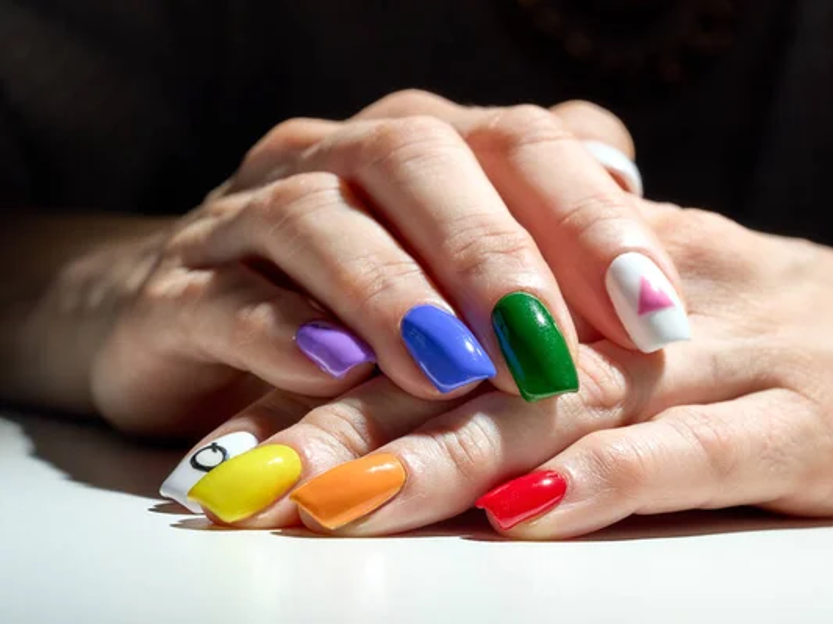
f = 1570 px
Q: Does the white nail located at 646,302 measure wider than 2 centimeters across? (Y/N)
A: N
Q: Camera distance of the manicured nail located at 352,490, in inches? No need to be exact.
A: 8
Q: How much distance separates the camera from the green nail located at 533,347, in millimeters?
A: 209
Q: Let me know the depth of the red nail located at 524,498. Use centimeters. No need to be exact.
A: 21
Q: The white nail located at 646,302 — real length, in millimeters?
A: 14
